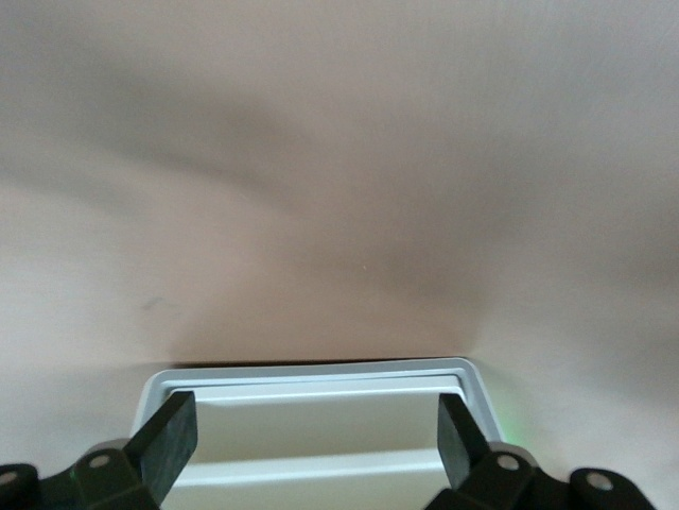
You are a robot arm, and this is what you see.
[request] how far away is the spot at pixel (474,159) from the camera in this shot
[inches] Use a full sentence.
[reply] Measured from the camera, the spot at pixel (474,159) is 9.2 in away.
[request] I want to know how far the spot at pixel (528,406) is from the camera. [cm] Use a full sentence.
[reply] The spot at pixel (528,406) sits 45.4 cm from the camera.
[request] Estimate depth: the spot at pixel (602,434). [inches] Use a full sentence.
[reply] Seen from the camera, the spot at pixel (602,434) lies at a depth of 20.7 in.
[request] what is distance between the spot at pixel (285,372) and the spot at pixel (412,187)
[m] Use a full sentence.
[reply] The estimated distance from the spot at pixel (412,187) to the spot at pixel (285,372) is 0.202 m.
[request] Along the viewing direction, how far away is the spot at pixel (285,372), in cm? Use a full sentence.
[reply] The depth of the spot at pixel (285,372) is 35.6 cm.
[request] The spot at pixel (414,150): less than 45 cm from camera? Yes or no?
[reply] Yes.
